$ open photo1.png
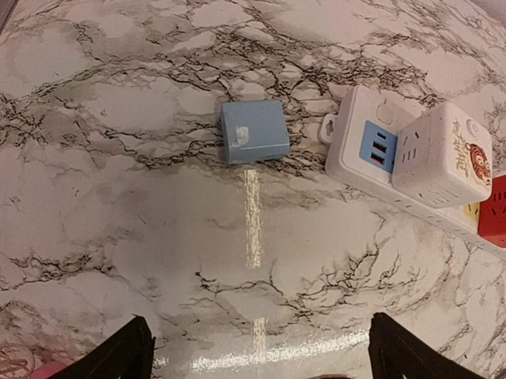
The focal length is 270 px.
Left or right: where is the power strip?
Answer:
right
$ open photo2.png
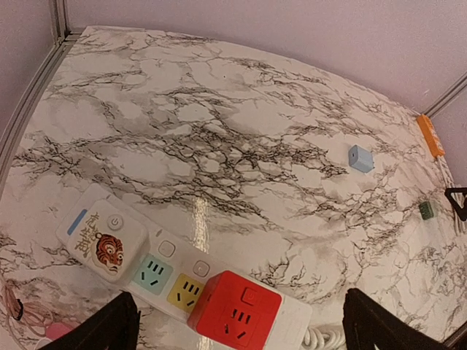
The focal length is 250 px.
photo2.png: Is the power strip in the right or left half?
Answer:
left
